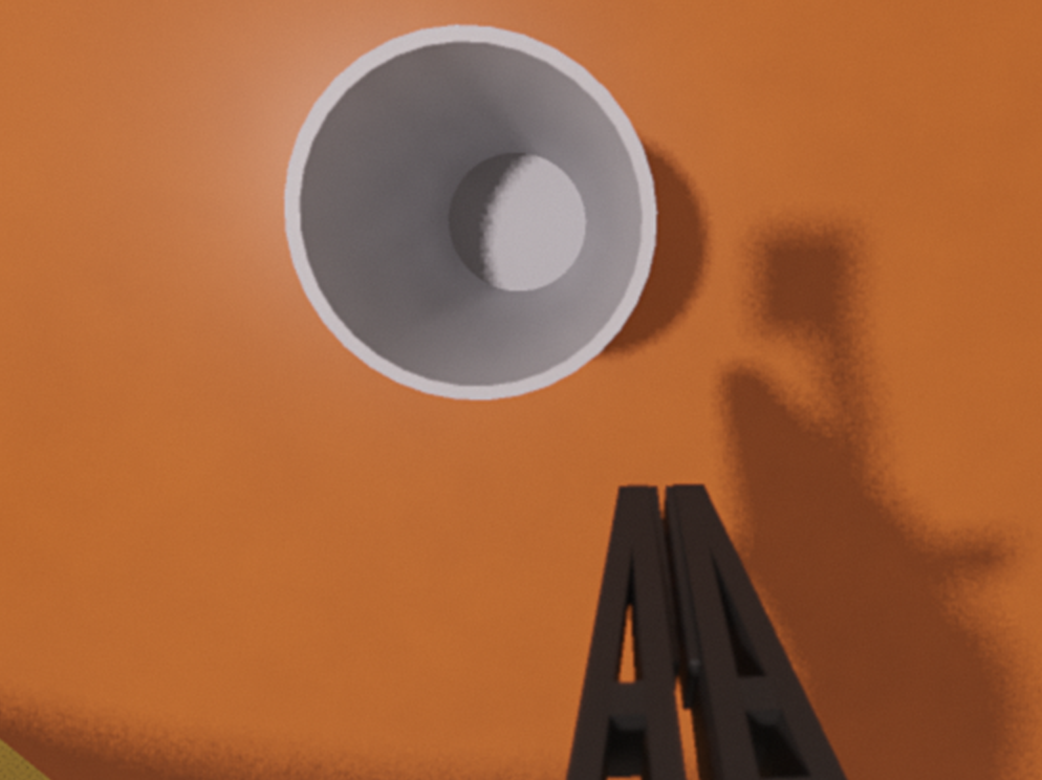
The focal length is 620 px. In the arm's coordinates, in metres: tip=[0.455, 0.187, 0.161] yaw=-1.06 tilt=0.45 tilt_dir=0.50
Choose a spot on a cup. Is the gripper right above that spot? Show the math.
Cup: at (471, 213)
Where the gripper would land: (611, 333)
Offset right in the picture: about -0.049 m
Offset up in the picture: about 0.045 m
Picture right, in the arm's axes = (cos(yaw), sin(yaw)) = (cos(-1.06), sin(-1.06)) = (0.489, -0.872)
Picture up, in the arm's axes = (-sin(yaw), cos(yaw)) = (0.872, 0.489)
Move = offset right * picture right + offset up * picture up = -0.049 * (0.489, -0.872) + 0.045 * (0.872, 0.489) = (0.015, 0.065) m
New position = tip + move = (0.455, 0.187) + (0.015, 0.065) = (0.470, 0.252) m
Distance to move = sqrt(0.015^2 + 0.065^2) = 0.067 m
Lined up (within 0.02 m)? 0.067 >= 0.02, so no
